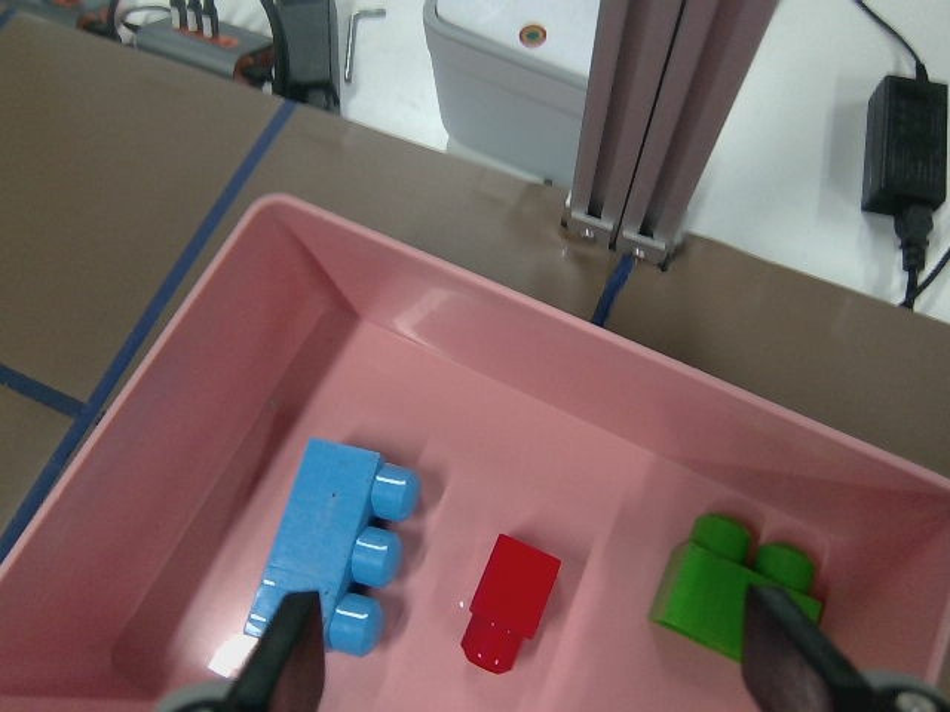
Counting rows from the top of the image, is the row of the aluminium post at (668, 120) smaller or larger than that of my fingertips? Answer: smaller
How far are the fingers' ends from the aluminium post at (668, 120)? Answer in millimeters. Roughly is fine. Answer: 221 mm
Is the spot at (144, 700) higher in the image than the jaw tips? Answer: no
